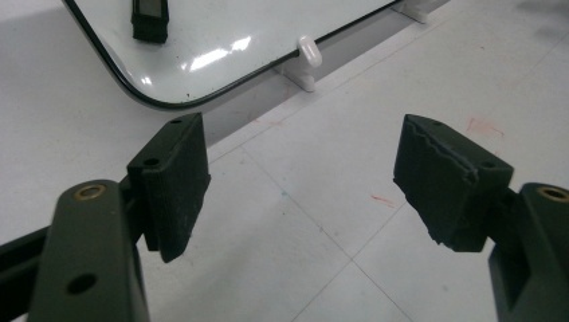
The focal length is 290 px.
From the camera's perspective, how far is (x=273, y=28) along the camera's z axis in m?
0.18

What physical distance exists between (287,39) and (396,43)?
131mm

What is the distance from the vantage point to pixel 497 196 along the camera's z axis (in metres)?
0.08

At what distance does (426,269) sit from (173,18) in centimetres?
18.5

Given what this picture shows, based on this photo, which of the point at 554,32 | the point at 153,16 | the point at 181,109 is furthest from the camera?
the point at 554,32

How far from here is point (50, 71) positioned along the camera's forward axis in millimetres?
204

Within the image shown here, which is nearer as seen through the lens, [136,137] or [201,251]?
[201,251]

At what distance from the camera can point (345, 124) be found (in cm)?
20.3

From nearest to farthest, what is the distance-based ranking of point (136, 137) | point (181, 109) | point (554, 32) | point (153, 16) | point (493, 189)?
1. point (493, 189)
2. point (153, 16)
3. point (181, 109)
4. point (136, 137)
5. point (554, 32)

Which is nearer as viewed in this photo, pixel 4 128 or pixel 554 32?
pixel 4 128

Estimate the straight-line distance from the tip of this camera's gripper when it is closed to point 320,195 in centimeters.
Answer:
6.7

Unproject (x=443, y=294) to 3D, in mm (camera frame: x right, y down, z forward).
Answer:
(78, 66, 142)

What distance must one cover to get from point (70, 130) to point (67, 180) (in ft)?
0.12

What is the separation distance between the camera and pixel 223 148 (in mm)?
180

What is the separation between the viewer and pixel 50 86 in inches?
7.71

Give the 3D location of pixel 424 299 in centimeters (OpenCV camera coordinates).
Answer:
(6.8, 6.7, 14.0)

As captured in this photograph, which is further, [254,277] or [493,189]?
[254,277]

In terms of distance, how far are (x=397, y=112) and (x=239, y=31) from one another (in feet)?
0.41

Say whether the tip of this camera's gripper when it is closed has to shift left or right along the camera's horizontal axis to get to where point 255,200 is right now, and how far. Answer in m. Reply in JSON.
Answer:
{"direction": "left", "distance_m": 0.021}

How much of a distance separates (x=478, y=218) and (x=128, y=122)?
19.0 cm

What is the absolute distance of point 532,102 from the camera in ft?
0.79

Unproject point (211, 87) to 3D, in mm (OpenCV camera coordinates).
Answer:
(-41, -41, 162)

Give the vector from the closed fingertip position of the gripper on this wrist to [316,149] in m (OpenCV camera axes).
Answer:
(0.015, -0.003, 0.080)

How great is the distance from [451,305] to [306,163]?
104 millimetres

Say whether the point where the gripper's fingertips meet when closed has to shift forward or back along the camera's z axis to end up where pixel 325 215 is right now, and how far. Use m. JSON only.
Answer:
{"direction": "forward", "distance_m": 0.054}

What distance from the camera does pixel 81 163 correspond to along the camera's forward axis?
165 millimetres

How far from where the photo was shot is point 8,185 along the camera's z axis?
15.2cm
